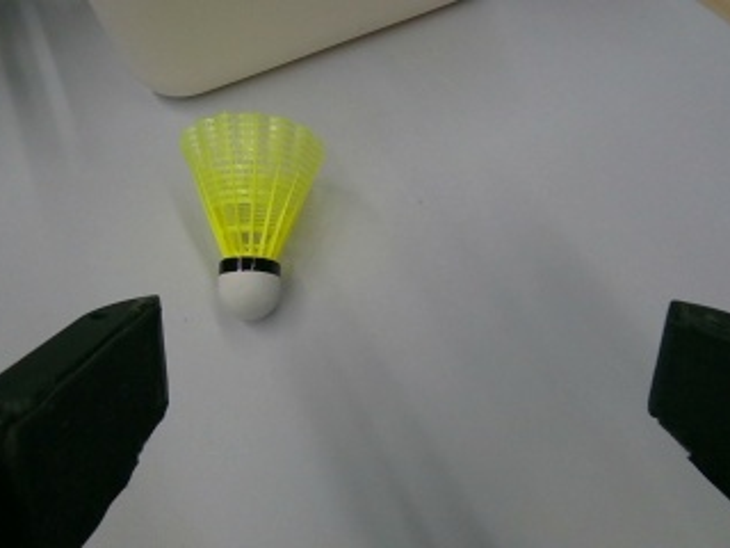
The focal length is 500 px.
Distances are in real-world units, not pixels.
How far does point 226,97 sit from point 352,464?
0.714ft

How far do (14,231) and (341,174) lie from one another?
16.9cm

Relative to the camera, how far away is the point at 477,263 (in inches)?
9.18

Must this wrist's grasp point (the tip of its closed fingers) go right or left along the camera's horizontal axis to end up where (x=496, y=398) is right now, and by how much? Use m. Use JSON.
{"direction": "right", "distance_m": 0.046}

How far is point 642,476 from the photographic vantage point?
18.7cm

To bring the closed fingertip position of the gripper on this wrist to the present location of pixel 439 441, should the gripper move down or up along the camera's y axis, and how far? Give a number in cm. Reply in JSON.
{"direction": "down", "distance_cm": 5.9}

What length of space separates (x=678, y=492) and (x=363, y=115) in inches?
9.01

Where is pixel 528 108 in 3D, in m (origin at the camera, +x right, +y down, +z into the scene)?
(0.093, -0.094, 0.282)

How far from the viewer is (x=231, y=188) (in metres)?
0.21

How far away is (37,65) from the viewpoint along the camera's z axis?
308 millimetres

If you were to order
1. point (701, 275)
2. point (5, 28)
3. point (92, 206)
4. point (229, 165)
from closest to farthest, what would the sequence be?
1. point (229, 165)
2. point (701, 275)
3. point (92, 206)
4. point (5, 28)

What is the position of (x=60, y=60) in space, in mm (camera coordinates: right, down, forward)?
(-194, -136, 310)

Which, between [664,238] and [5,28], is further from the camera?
[5,28]

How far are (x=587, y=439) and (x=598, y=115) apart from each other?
7.13 inches

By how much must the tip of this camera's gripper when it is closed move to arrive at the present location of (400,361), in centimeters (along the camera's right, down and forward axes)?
(0.8, 3.1, 9.8)

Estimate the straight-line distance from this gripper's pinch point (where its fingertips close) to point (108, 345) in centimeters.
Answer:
6.5

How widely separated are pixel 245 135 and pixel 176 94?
0.353ft

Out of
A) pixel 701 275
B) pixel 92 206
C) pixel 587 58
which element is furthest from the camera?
pixel 587 58

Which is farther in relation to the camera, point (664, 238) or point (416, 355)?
point (664, 238)

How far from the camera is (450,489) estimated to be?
186mm

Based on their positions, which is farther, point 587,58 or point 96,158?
point 587,58

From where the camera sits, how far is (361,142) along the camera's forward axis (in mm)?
272

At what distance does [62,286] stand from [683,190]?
309mm

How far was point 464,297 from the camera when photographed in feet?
0.74

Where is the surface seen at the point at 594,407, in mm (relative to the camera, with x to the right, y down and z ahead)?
(92, 54, 200)

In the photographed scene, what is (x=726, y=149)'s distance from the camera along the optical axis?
26.5cm

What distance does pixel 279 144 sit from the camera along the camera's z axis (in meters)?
0.21
